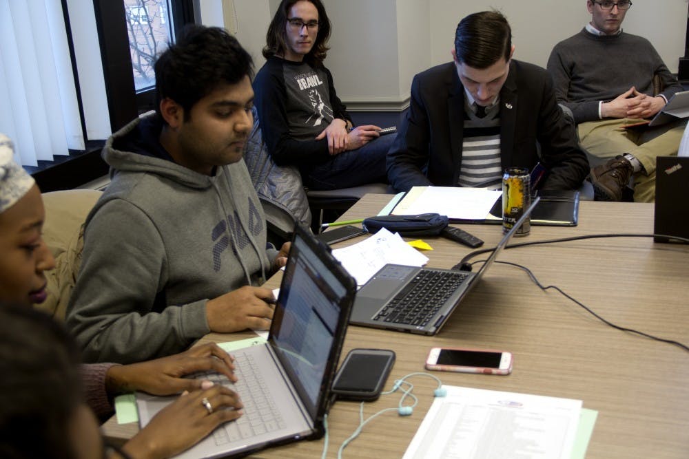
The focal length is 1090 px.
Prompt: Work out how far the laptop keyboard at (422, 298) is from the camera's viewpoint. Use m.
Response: 2.04 metres

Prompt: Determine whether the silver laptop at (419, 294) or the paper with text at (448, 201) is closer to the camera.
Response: the silver laptop

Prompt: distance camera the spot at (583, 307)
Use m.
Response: 2.00 metres

